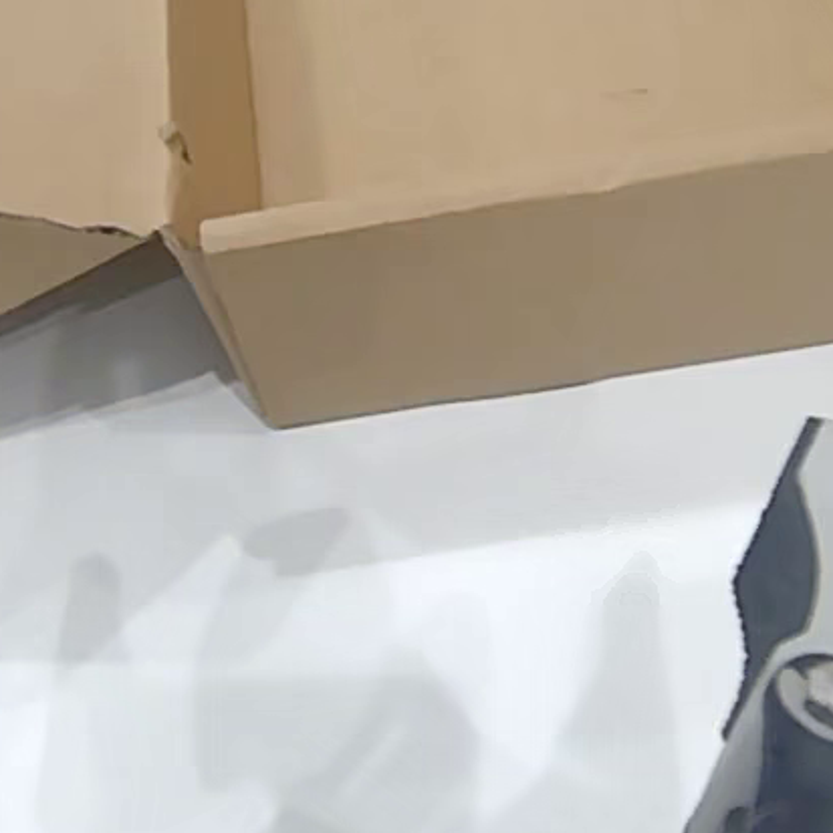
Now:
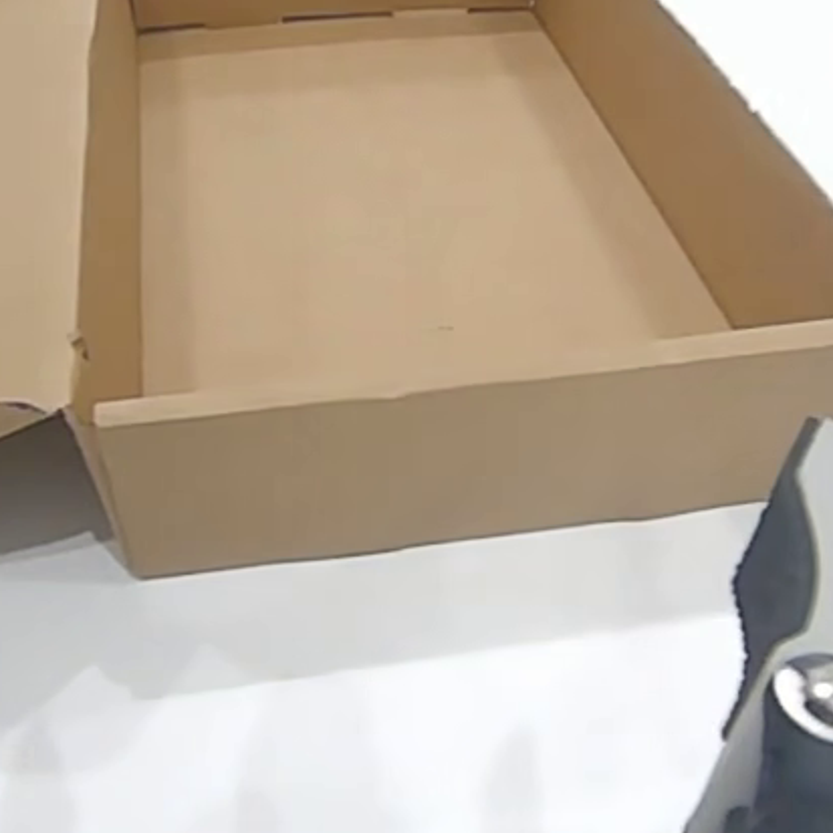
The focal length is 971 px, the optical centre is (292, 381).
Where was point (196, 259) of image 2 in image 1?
[315, 24]
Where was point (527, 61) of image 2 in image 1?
out of view
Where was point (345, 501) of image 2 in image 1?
[527, 326]
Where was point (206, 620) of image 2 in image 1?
[354, 475]
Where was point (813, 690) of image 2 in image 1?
on the gripper
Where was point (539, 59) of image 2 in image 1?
out of view
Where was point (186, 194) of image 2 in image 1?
out of view
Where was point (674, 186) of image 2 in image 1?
out of view
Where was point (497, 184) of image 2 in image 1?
out of view
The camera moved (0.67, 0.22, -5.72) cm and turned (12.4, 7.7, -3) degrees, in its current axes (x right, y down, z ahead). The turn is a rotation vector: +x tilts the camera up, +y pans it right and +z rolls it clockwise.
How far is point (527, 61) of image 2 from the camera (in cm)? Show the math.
Same point in image 1: out of view, so can't triangulate
Depth by eye ≈ 46.0 cm
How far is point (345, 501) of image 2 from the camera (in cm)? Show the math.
Same point in image 1: (527, 326)
Lens distortion: small
Without the rotation = (527, 326) rotated by (-12.4, -7.7, 3) degrees = (391, 546)
Parallax in x = 391 - 345 = 46 px
Pixels from centre = 391 - 292 = 99 px
Depth = (focal length × move right - pixels from centre × move ahead) / parallax = (971 × 0.67 - 99 × (-5.72)) / 46 = (650.57 - (-566.28)) / 46 = 1216.85 / 46 = 26.5 cm
